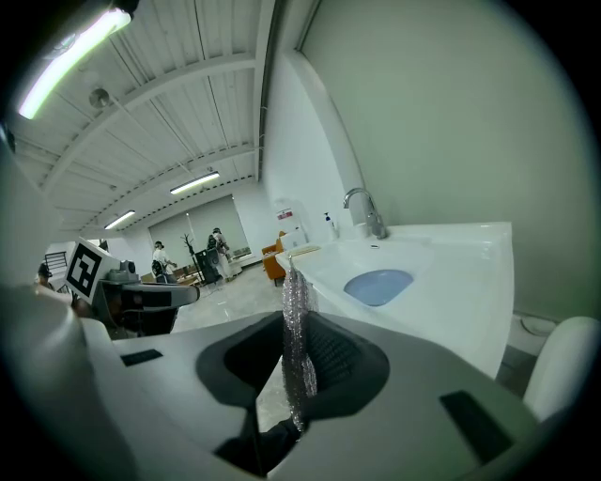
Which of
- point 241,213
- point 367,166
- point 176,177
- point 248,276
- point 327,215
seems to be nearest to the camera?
point 367,166

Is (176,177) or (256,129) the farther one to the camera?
(176,177)

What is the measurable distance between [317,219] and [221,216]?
352.9 centimetres

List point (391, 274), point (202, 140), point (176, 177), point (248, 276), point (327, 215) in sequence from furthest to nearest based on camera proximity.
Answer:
point (248, 276) > point (176, 177) > point (202, 140) > point (327, 215) > point (391, 274)

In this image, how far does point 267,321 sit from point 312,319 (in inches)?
1.24

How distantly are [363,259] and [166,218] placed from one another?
205.87 inches

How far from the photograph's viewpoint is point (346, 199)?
1.979ft

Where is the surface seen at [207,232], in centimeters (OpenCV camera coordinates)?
(-266.5, -24.1, 381.8)

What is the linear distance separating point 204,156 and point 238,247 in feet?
8.427

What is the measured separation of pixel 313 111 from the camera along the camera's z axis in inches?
31.45

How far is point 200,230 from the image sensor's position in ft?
12.349

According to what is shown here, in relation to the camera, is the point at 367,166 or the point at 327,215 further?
the point at 327,215

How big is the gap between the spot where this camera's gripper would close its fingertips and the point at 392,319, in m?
0.203

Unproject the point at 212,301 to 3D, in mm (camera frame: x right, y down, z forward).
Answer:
(-1667, 1199, 2460)

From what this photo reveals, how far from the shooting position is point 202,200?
12.108ft

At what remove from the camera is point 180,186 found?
235.6 centimetres

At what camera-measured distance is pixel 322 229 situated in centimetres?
135.5

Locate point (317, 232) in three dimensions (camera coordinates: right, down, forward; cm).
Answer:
(22.1, -8.6, 149.1)

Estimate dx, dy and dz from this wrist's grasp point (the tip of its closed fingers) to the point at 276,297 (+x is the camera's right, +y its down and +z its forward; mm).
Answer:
(-298, 798, 1932)

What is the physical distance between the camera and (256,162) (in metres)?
3.052

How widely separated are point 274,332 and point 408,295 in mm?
296

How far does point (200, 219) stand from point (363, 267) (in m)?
4.494

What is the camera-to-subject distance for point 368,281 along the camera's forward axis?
1.815 ft

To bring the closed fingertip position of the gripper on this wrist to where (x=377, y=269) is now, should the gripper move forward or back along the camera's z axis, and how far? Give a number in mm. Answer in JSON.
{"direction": "forward", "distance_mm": 505}

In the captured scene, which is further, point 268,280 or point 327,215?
point 268,280

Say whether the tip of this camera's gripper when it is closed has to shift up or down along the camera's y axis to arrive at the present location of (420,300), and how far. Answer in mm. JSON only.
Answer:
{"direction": "down", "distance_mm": 60}

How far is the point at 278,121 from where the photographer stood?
4.640 ft
